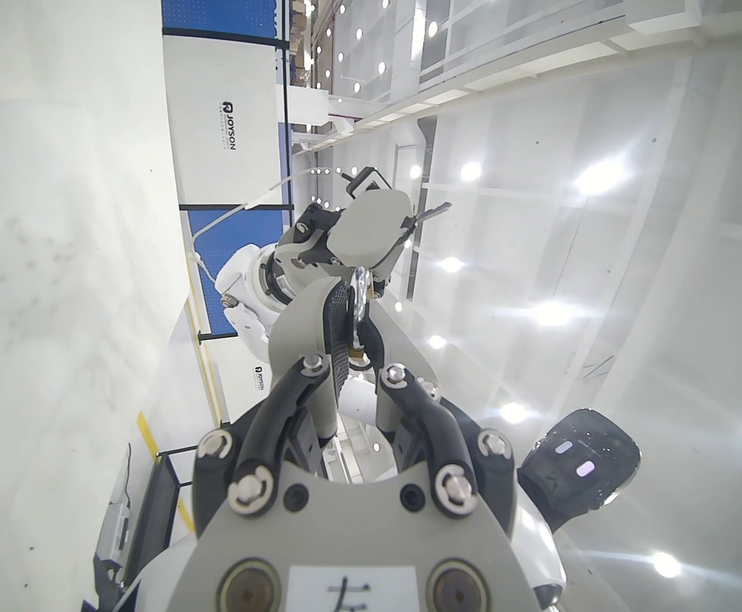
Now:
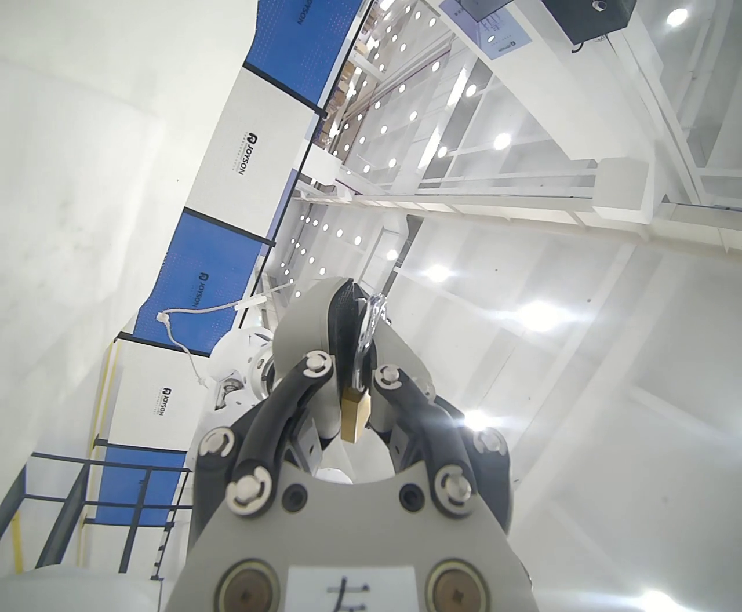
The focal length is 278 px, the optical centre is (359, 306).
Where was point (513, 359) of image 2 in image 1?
[580, 235]
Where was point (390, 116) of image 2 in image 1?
[361, 15]
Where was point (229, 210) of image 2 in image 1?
[238, 191]
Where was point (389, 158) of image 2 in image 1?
[377, 63]
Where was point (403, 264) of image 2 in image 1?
[430, 177]
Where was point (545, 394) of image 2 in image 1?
[626, 262]
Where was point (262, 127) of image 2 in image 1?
[232, 91]
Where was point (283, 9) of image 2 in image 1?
out of view
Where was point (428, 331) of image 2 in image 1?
[477, 238]
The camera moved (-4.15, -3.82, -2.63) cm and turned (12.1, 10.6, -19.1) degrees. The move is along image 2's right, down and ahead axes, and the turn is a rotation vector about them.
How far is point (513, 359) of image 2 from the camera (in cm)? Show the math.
Match in image 1: (580, 235)
Lens distortion: too large to triangulate
Depth: about 505.2 cm
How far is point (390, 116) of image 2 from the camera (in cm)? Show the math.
Match in image 1: (361, 15)
Lens distortion: too large to triangulate
Depth: about 971.6 cm
